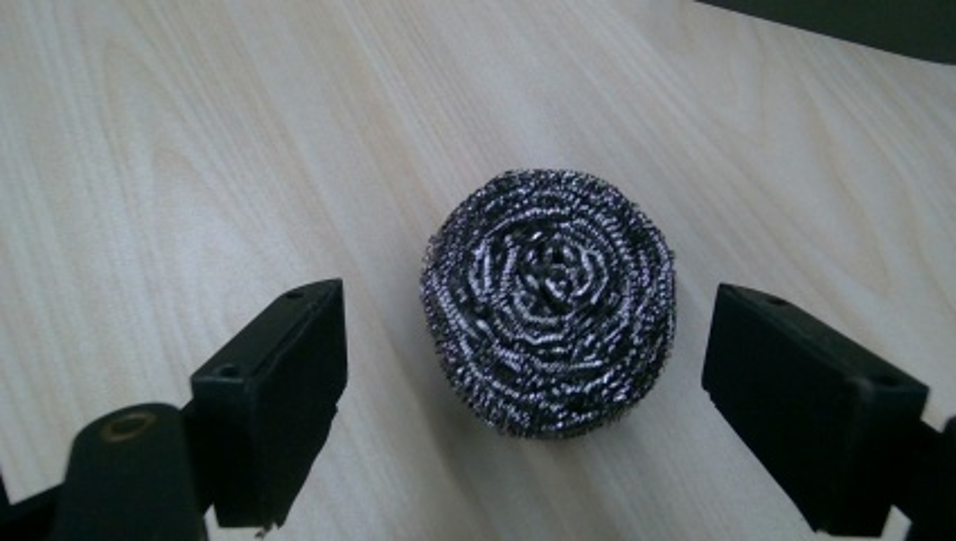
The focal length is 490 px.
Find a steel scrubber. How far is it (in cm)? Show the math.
Pixel: (551, 300)
Edge pixels: (549, 170), (549, 436)
Span in pixels = 436 - 170 = 266 px
Actual span ≈ 5.9 cm
Depth = focal length × actual span / span in pixels = 490 × 5.9 / 266 = 10.9 cm
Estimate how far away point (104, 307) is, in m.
0.138
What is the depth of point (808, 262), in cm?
14.4
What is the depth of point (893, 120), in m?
0.155
